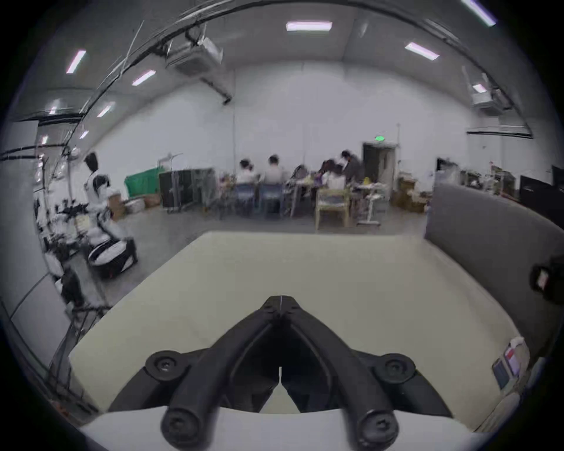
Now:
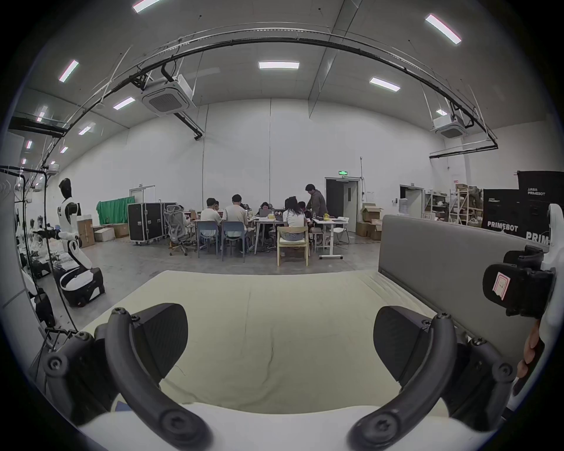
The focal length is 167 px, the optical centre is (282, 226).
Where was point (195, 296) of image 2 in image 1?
[248, 255]
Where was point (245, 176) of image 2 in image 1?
[278, 139]
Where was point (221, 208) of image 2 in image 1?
[257, 171]
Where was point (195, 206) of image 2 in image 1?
[228, 171]
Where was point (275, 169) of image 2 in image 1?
[309, 132]
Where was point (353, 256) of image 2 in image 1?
[389, 224]
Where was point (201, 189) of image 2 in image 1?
[232, 154]
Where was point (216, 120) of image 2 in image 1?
[244, 84]
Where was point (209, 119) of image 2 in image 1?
[237, 83]
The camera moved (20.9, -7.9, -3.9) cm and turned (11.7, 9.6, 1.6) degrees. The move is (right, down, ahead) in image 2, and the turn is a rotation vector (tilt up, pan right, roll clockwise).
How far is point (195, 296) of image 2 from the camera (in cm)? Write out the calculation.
Same point in image 1: (248, 255)
Lens distortion: too large to triangulate
Depth by eye ≈ 94.4 cm
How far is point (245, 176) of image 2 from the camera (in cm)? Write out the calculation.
Same point in image 1: (278, 139)
Lens distortion: too large to triangulate
Depth by eye ≈ 579.7 cm
